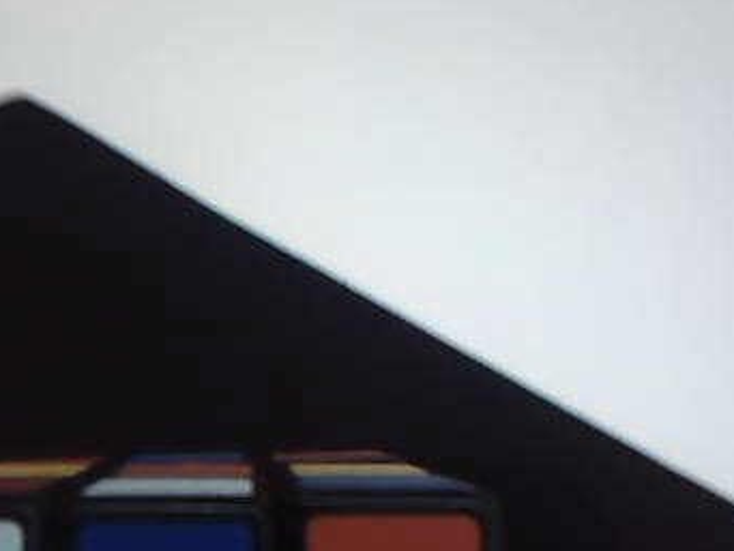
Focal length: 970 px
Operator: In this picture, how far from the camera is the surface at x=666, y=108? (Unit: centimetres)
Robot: 36.4
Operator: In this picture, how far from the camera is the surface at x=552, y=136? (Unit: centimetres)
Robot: 35.9
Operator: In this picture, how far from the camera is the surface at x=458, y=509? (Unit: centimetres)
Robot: 8.6
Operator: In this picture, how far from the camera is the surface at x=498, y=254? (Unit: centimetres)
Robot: 33.7
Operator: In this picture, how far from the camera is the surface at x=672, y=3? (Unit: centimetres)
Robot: 38.5
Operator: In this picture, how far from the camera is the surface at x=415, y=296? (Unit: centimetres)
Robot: 33.0
